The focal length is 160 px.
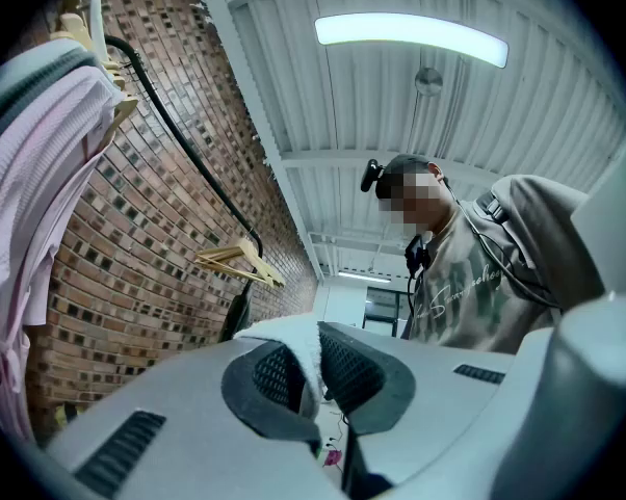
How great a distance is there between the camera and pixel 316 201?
7.810 feet

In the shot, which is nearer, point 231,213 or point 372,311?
point 231,213

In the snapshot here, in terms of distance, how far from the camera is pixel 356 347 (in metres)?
0.075

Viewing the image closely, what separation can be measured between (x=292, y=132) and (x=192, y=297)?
1.824 m

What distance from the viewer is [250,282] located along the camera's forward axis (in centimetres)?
77.1

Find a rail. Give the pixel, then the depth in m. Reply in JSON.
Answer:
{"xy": [186, 150], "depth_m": 0.332}

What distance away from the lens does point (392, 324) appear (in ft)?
12.492

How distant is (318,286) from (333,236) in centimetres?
199.0

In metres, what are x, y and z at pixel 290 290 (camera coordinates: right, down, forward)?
(-0.356, 0.651, 2.462)

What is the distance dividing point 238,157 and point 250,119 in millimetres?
372

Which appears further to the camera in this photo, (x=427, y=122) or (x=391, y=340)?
(x=427, y=122)

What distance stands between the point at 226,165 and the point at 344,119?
3.915ft

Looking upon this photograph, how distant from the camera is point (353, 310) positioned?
3.860 meters

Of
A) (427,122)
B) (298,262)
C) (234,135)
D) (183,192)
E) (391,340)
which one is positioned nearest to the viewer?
(391,340)

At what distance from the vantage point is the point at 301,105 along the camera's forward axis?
3.941 ft

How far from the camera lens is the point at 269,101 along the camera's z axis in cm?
119.0

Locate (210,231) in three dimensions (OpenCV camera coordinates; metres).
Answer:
(-0.665, -0.119, 0.910)

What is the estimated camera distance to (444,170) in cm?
122.6
